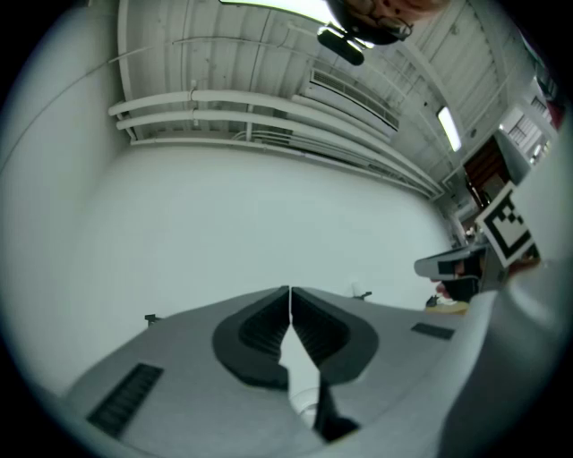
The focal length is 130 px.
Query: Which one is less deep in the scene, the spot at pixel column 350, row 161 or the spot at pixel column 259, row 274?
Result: the spot at pixel column 259, row 274
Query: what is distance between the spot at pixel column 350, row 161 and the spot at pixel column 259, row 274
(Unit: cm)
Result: 182.8 centimeters
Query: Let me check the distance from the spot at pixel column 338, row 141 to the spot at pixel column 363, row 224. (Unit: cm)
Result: 93.3 centimeters
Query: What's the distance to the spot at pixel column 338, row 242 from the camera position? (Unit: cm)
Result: 104.7 centimeters
